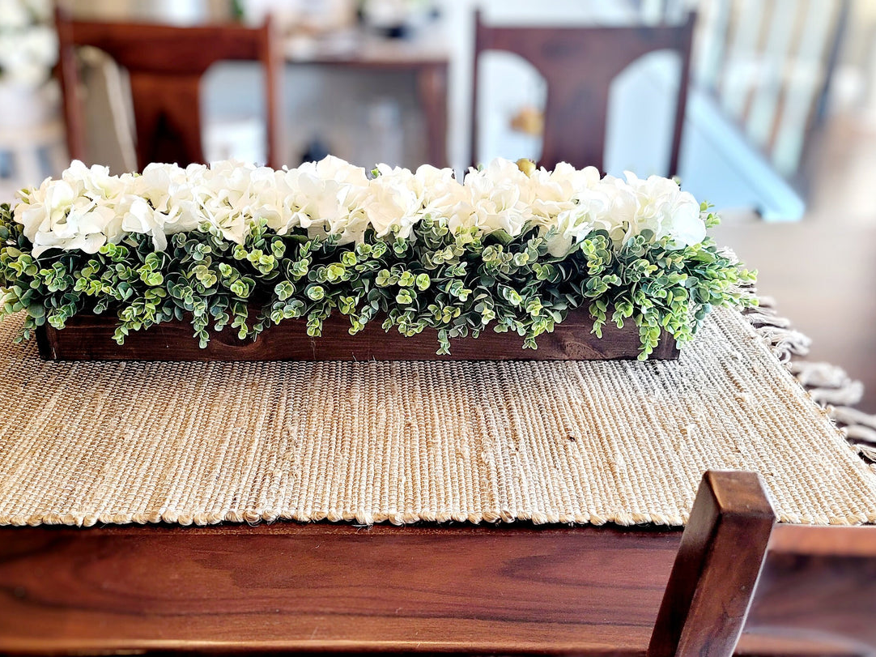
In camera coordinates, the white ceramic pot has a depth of 108.0 inches.
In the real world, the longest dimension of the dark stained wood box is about 23.8 inches.
